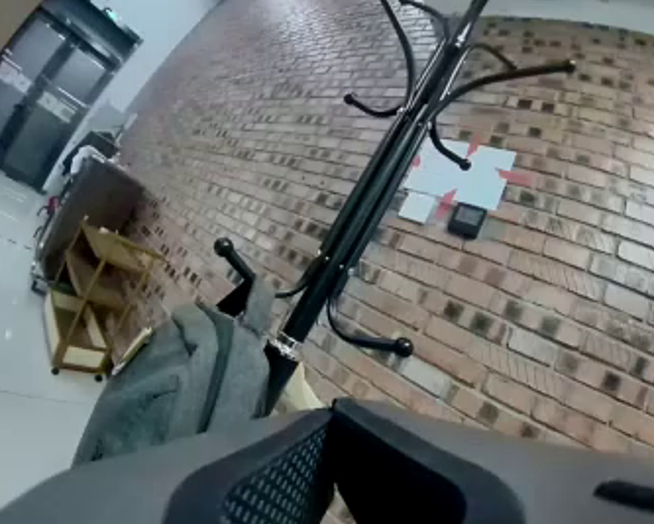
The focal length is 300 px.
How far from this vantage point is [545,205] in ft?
2.134

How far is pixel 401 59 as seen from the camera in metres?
1.115

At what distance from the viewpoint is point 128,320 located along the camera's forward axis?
1.408 meters

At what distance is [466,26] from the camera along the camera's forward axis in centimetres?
38.9

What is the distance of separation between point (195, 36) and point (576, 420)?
539.2 cm

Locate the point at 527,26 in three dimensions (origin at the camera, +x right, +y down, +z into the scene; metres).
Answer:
(0.794, -0.944, 0.860)

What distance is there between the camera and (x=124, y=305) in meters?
1.429

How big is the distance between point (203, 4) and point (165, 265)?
5.008m

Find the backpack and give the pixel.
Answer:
[167, 381]

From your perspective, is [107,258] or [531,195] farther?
[107,258]

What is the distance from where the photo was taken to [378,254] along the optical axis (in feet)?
2.767

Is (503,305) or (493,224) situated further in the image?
(493,224)

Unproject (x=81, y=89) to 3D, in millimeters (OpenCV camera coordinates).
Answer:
(-3512, -2481, 3183)

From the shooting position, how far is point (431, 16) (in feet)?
3.771

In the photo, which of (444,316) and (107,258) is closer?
(444,316)

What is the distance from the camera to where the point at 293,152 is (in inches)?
48.16

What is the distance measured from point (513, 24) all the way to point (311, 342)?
1453 mm

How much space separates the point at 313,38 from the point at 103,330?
2186 millimetres
